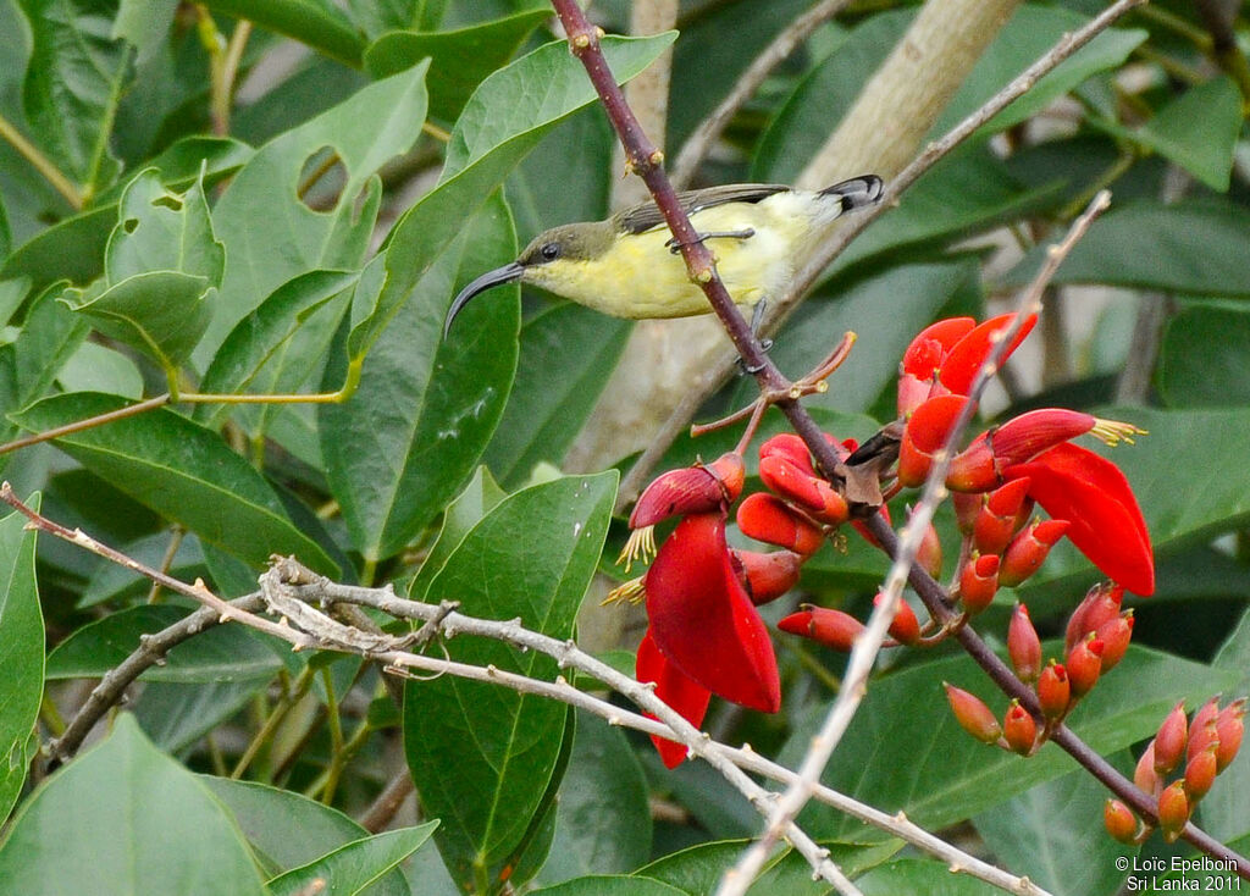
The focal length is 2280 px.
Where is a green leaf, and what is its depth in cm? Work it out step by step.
Position in the image: (977, 765)
Edge pixels: (781, 761), (1232, 679)
Apparent size = √((1232 − 781)² + (761 − 679)²) = 458 px
True size ≈ 10.0 cm
Depth = focal length × true size / apparent size = 2280 × 10.0 / 458 = 49.8 cm
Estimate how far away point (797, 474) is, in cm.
41.3
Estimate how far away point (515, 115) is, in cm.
45.7
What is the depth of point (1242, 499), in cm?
52.9
